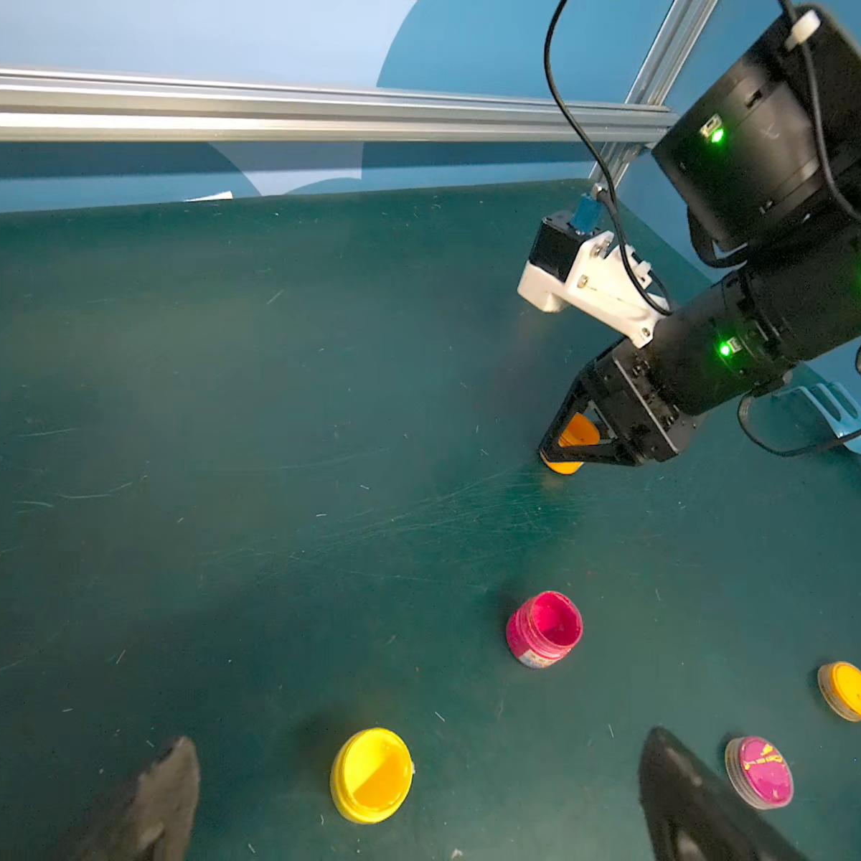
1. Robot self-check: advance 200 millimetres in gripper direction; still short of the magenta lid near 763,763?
No
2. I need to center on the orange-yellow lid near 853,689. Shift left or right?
Right
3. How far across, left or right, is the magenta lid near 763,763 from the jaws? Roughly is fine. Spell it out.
One hundred ninety-three millimetres right
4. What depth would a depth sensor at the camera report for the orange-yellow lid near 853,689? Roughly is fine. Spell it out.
Three hundred fifteen millimetres
